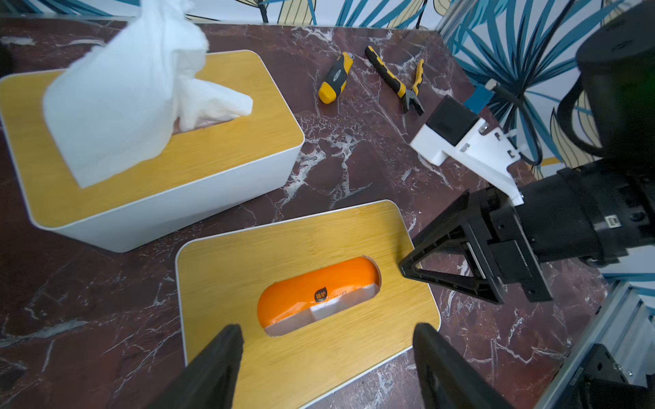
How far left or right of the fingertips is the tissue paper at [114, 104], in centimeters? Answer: 12.1 to the left
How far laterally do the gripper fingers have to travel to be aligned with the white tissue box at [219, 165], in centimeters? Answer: 9.5 to the left
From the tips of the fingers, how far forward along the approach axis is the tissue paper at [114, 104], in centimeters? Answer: 7.8
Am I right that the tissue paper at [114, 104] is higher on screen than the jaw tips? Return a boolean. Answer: true
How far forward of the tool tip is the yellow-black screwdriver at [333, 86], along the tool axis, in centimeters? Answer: 37.4
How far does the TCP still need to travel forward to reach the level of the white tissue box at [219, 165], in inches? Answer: 5.3
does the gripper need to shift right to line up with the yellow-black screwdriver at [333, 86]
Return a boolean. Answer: true
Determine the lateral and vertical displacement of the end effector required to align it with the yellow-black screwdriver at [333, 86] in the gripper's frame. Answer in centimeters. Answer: 1.1 to the right; 7.9 up
